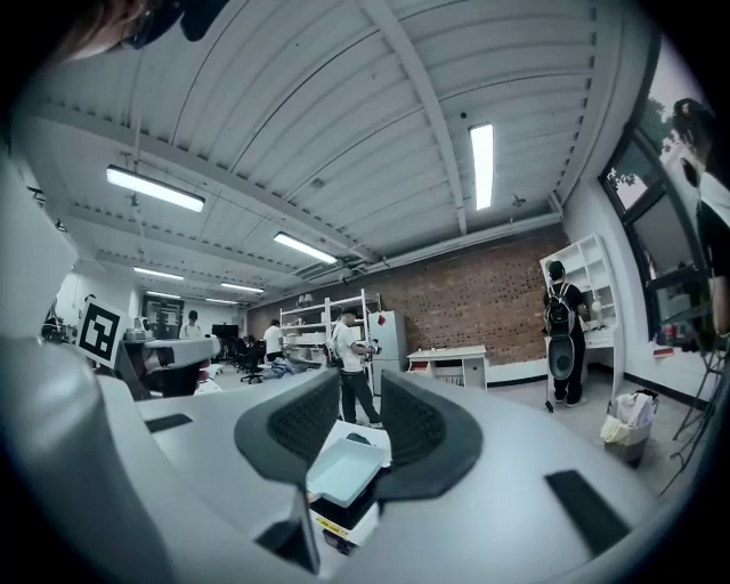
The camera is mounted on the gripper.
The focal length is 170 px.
- the point at x=384, y=327 vs the point at x=259, y=177 nearer: The point at x=259, y=177
- the point at x=445, y=288 vs the point at x=421, y=193 nearer: The point at x=421, y=193
- the point at x=464, y=224 vs the point at x=501, y=187 nearer: The point at x=501, y=187
- the point at x=339, y=334 distance from lens: 201 cm
- 3D dist the point at x=501, y=187 to the point at x=384, y=327: 294 cm
- 3D distance between the point at x=421, y=193 and the point at x=259, y=177: 208 cm
- distance from the point at x=445, y=288 to the point at x=464, y=224: 122 cm
